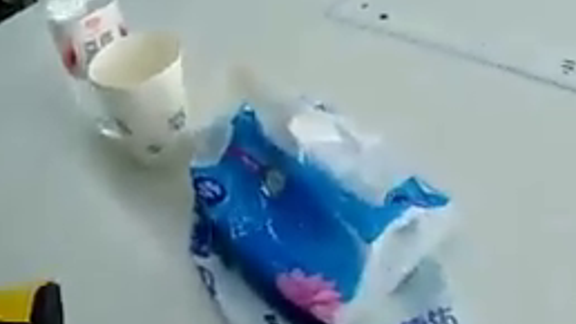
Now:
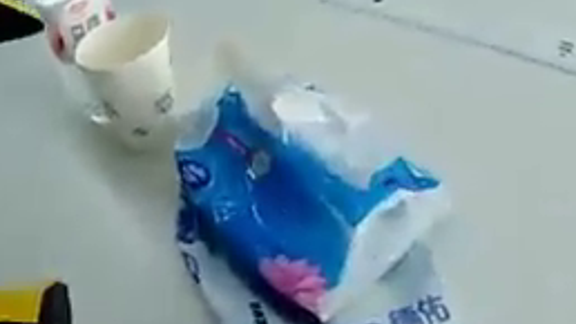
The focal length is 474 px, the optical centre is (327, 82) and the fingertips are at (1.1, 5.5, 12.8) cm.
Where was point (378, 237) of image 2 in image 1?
[392, 253]
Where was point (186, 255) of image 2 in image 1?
[201, 269]
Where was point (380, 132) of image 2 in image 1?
[393, 152]
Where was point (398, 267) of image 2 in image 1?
[409, 280]
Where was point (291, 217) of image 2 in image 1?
[306, 233]
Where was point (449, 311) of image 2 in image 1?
[458, 322]
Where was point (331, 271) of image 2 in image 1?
[346, 285]
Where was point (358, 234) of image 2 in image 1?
[374, 250]
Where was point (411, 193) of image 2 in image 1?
[423, 210]
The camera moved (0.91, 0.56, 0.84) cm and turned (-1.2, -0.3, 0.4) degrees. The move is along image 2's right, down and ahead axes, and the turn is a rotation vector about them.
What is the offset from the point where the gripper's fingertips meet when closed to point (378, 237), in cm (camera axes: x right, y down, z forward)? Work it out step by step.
Same point in image 1: (392, 253)
Lens distortion: too large to triangulate
Depth: about 21.2 cm
Right of the camera: about 2.4 cm
Down from the camera: about 7.3 cm
From the fingertips = (right, down, depth) - fingertips = (2.4, 7.3, 21.2) - (1.1, 5.5, 12.8) = (1.3, 1.8, 8.4) cm
Between the fingers? no
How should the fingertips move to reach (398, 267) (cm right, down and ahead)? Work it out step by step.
Same point in image 1: (409, 280)
Lens distortion: too large to triangulate
Depth: about 22.6 cm
Right of the camera: about 3.6 cm
Down from the camera: about 9.4 cm
From the fingertips = (right, down, depth) - fingertips = (3.6, 9.4, 22.6) - (1.1, 5.5, 12.8) = (2.5, 3.9, 9.8) cm
Between the fingers? no
